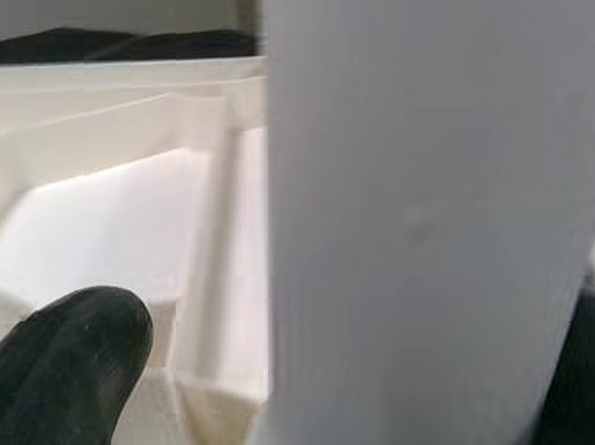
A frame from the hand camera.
Distance, the surface at (128, 350) to the surface at (51, 187)? Measure in centimeters. Reply in plain English.
Answer: I get 22.1 cm.
Determine whether the surface at (546, 246) or the surface at (77, 198) is closer to the camera. Reply in plain English.
Answer: The surface at (546, 246), I think.
Say whether the surface at (123, 160) is located less than 20 cm from the camera that shot this.
Answer: no
what depth is the surface at (51, 187) at
Measure in centimeters. Reply in plain English.
Answer: The camera is 28.1 cm from the surface at (51, 187).
Please compute the straight-line distance between the surface at (49, 179) and the surface at (123, 160). Measure in centimeters. Reply in plain English.
Answer: Around 3.8 cm, point to point.
How much distance separates the camera from the surface at (127, 189)? Measure in centimeters. Reply in plain English.
Answer: Its depth is about 27.9 cm.
please estimate depth for the surface at (49, 179)
Measure in centimeters. Reply in plain English.
Answer: Looks like 28.5 cm.
I'd like the distance from the camera to the surface at (128, 350). Measure in centimeters. Reply in plain English.
Answer: I'd estimate 8.6 cm.
